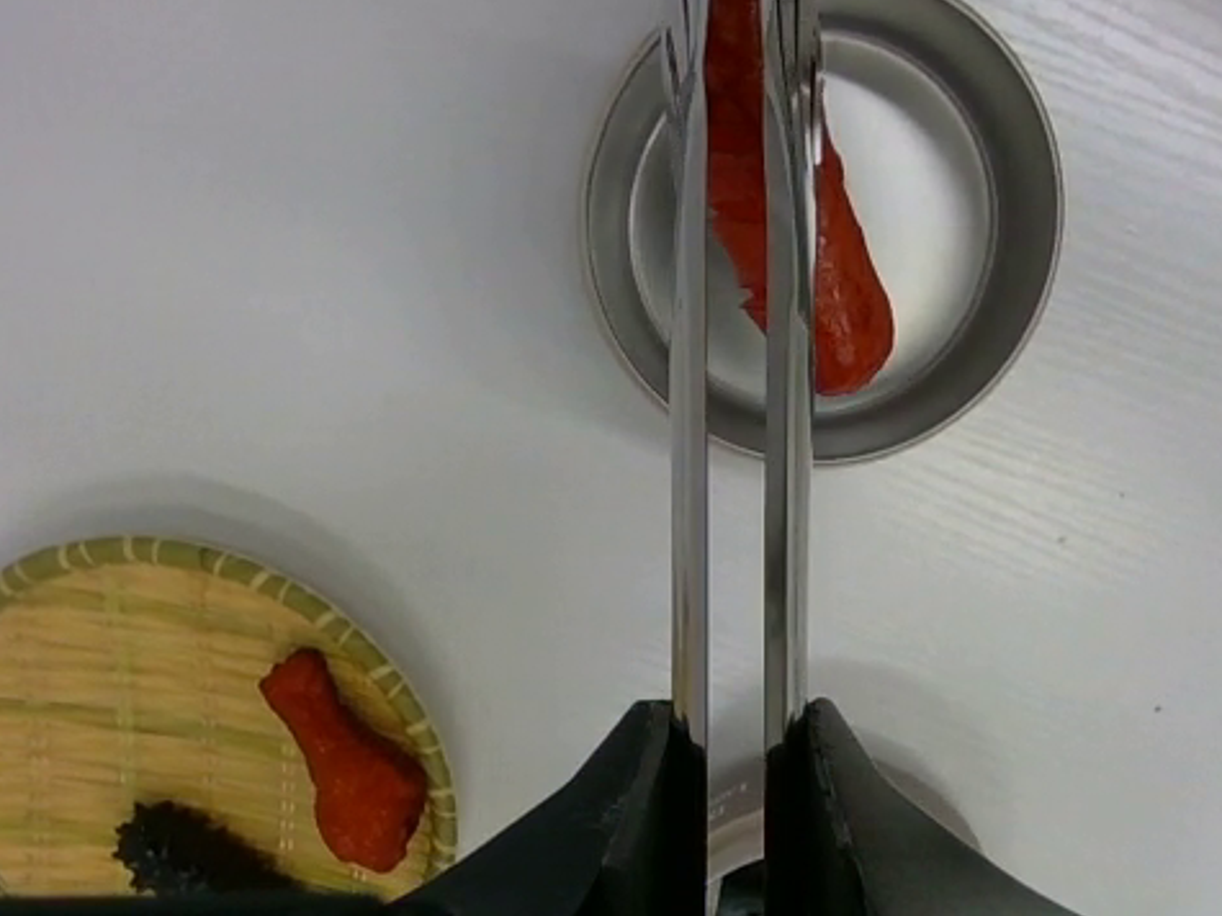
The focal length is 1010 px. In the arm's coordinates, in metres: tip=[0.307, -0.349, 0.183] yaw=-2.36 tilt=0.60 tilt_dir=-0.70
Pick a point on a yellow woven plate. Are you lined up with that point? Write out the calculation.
Yellow woven plate: pixel (47, 726)
Spot straight below the gripper: (732, 727)
Error right in the picture ≈ -0.238 m
Error up in the picture ≈ -0.068 m
Picture right, in the arm's axes = (cos(yaw), sin(yaw)) = (cos(-2.36), sin(-2.36)) = (-0.710, -0.704)
Picture up, in the arm's axes = (-sin(yaw), cos(yaw)) = (0.704, -0.710)
Move = error right × picture right + error up × picture up = -0.238 × (-0.710, -0.704) + (-0.068) × (0.704, -0.710) = (0.121, 0.216) m
New position = tip + move = (0.307, -0.349) + (0.121, 0.216) = (0.428, -0.133) m
Distance to move = √(0.121² + 0.216²) = 0.248 m
Lined up (within 0.02 m)? 0.248 ≥ 0.02, so no
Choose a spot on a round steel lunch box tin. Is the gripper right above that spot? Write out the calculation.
Round steel lunch box tin: pixel (1012, 225)
Spot straight below the gripper: (732, 727)
Error right in the picture ≈ 0.063 m
Error up in the picture ≈ 0.081 m
Picture right, in the arm's axes = (cos(yaw), sin(yaw)) = (cos(-2.36), sin(-2.36)) = (-0.710, -0.704)
Picture up, in the arm's axes = (-sin(yaw), cos(yaw)) = (0.704, -0.710)
Move = error right × picture right + error up × picture up = 0.063 × (-0.710, -0.704) + 0.081 × (0.704, -0.710) = (0.012, -0.102) m
New position = tip + move = (0.307, -0.349) + (0.012, -0.102) = (0.319, -0.451) m
Distance to move = √(0.012² + (-0.102)²) = 0.103 m
Lined up (within 0.02 m)? 0.103 ≥ 0.02, so no
